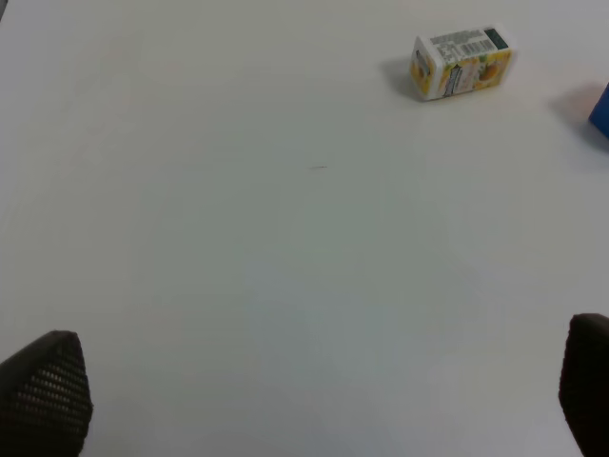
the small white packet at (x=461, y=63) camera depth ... 47 cm
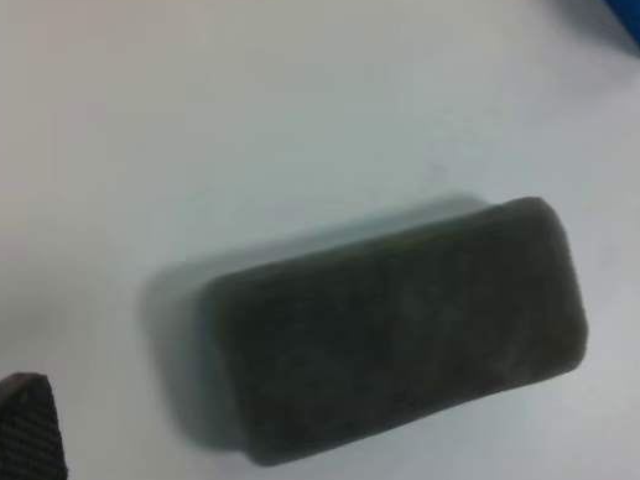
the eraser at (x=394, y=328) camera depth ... 21 cm
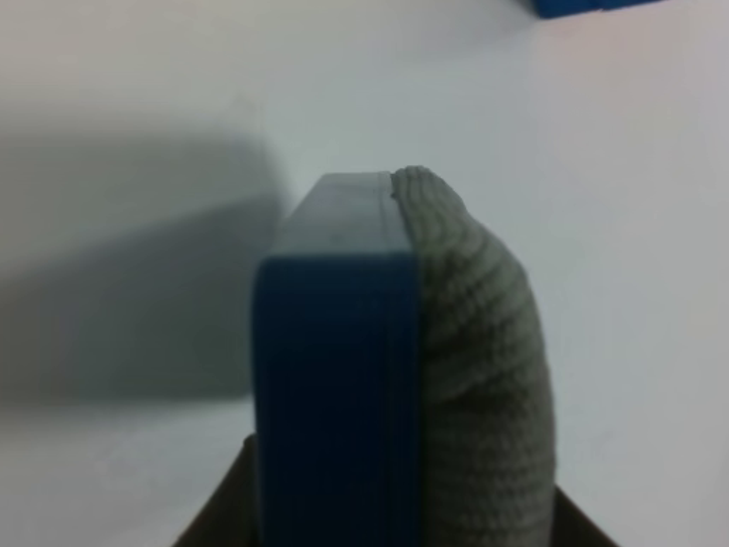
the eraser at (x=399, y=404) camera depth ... 7 cm
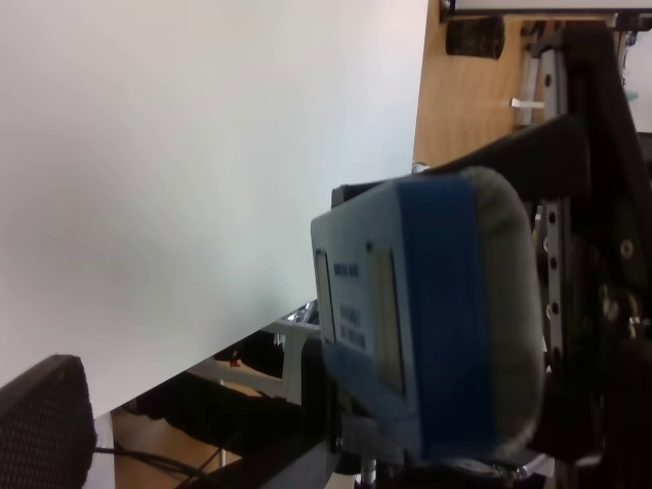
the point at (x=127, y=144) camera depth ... 36 cm
